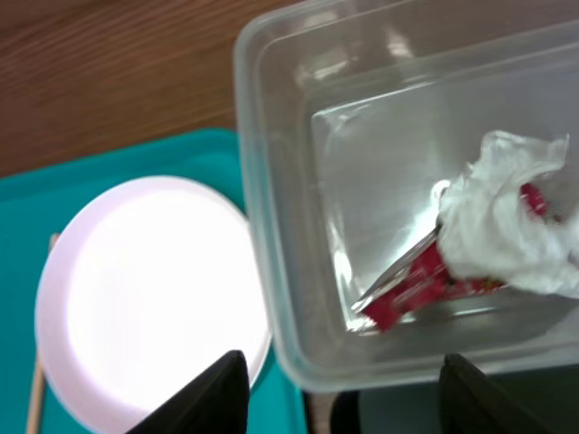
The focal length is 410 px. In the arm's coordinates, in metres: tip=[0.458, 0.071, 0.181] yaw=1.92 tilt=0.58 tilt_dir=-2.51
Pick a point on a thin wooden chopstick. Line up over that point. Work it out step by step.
Thin wooden chopstick: pixel (38, 378)
Where the gripper would land: (385, 315)
Offset right in the image ≈ -0.274 m
Offset up in the image ≈ -0.060 m
Image right, in the arm's axes = (cos(yaw), sin(yaw)) = (cos(1.92), sin(1.92)) = (-0.342, 0.940)
Image up, in the arm's axes = (-sin(yaw), cos(yaw)) = (-0.940, -0.342)
Move = offset right × image right + offset up × image up = -0.274 × (-0.342, 0.940) + (-0.060) × (-0.940, -0.342) = (0.150, -0.237) m
Target = tip + move = (0.458, 0.071) + (0.150, -0.237) = (0.608, -0.166) m
Length of the move = √(0.150² + (-0.237)²) = 0.280 m
Lined up before the move (within 0.02 m)? 0.280 ≥ 0.02, so no
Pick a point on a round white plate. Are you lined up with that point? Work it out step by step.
Round white plate: pixel (150, 297)
Where the gripper would land: (385, 315)
Offset right in the image ≈ -0.178 m
Offset up in the image ≈ 0.005 m
Image right, in the arm's axes = (cos(yaw), sin(yaw)) = (cos(1.92), sin(1.92)) = (-0.342, 0.940)
Image up, in the arm's axes = (-sin(yaw), cos(yaw)) = (-0.940, -0.342)
Move = offset right × image right + offset up × image up = -0.178 × (-0.342, 0.940) + 0.005 × (-0.940, -0.342) = (0.056, -0.169) m
Target = tip + move = (0.458, 0.071) + (0.056, -0.169) = (0.514, -0.098) m
Length of the move = √(0.056² + (-0.169)²) = 0.178 m
Lined up (within 0.02 m)? 0.178 ≥ 0.02, so no
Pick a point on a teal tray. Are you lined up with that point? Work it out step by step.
Teal tray: pixel (22, 206)
Where the gripper would land: (385, 315)
Offset right in the image ≈ -0.311 m
Offset up in the image ≈ 0.078 m
Image right, in the arm's axes = (cos(yaw), sin(yaw)) = (cos(1.92), sin(1.92)) = (-0.342, 0.940)
Image up, in the arm's axes = (-sin(yaw), cos(yaw)) = (-0.940, -0.342)
Move = offset right × image right + offset up × image up = -0.311 × (-0.342, 0.940) + 0.078 × (-0.940, -0.342) = (0.033, -0.319) m
Target = tip + move = (0.458, 0.071) + (0.033, -0.319) = (0.491, -0.248) m
Length of the move = √(0.033² + (-0.319)²) = 0.321 m
Lined up (within 0.02 m)? 0.321 ≥ 0.02, so no
